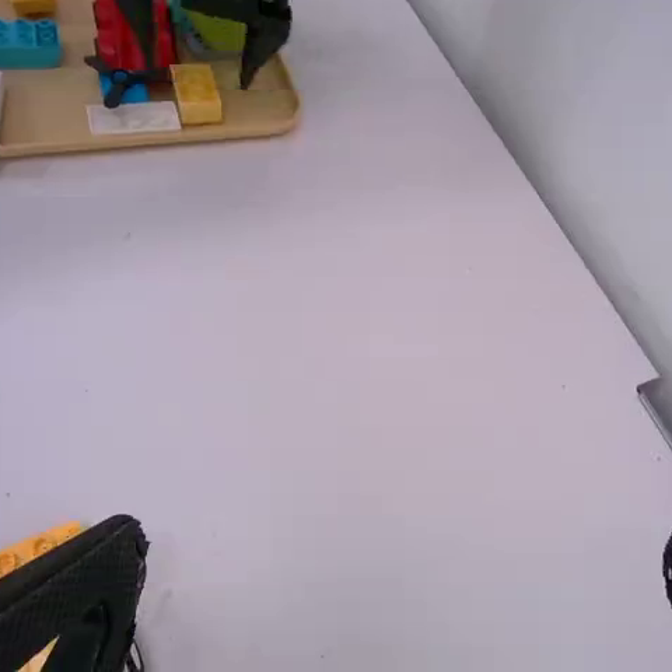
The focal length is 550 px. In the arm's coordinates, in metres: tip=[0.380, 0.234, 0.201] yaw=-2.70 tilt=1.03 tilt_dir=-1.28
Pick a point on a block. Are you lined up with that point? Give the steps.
Block: at (198, 94)
Where the gripper would land if lowered vertically: (306, 638)
Error right in the image ~ -0.122 m
Error up in the image ~ 0.378 m
Image right, in the arm's axes = (cos(yaw), sin(yaw)) = (cos(-2.70), sin(-2.70)) = (-0.904, -0.427)
Image up, in the arm's axes = (-sin(yaw), cos(yaw)) = (0.427, -0.904)
Move = error right * image right + error up * image up = -0.122 * (-0.904, -0.427) + 0.378 * (0.427, -0.904) = (0.272, -0.290) m
New position = tip + move = (0.380, 0.234) + (0.272, -0.290) = (0.652, -0.056) m
Length of the move = sqrt(0.272**2 + (-0.290)**2) = 0.398 m
Lined up (within 0.02 m)? 0.398 >= 0.02, so no
